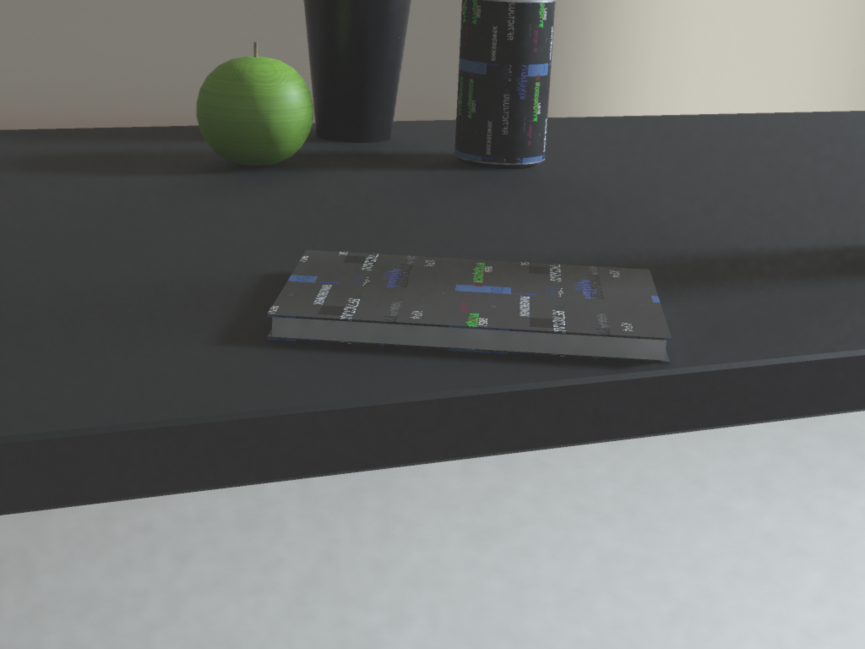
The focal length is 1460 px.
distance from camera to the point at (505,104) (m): 1.025
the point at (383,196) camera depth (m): 0.934
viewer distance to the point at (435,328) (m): 0.628
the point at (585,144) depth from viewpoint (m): 1.158
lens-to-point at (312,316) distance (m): 0.630
